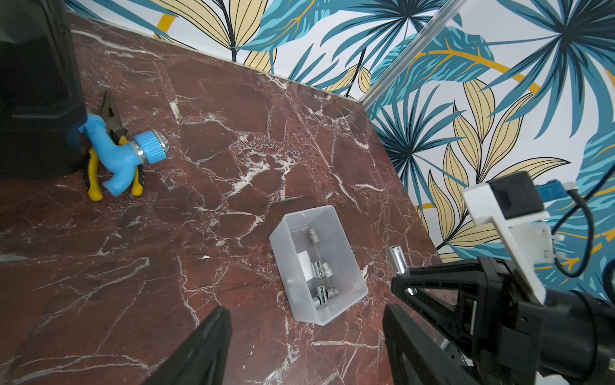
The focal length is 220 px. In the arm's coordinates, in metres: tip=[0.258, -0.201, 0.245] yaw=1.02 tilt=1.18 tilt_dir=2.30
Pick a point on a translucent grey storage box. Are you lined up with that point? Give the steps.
Translucent grey storage box: at (289, 238)
Where the gripper would land if lowered straight down: (193, 339)
Offset right in the picture ≈ 0.080 m
Offset up in the picture ≈ 0.111 m
Picture right, in the arm's axes = (cos(yaw), sin(yaw)) = (cos(1.02), sin(1.02)) = (0.523, 0.852)
Picture up, in the arm's axes = (-sin(yaw), cos(yaw)) = (-0.852, 0.523)
Move = offset right × picture right + offset up × picture up = 0.080 × (0.523, 0.852) + 0.111 × (-0.852, 0.523) = (-0.053, 0.126) m
New position = tip + move = (0.258, -0.201) + (-0.053, 0.126) = (0.205, -0.075) m
Length of the move = √((-0.053)² + 0.126²) = 0.137 m
Lined up (within 0.02 m)? 0.137 ≥ 0.02, so no
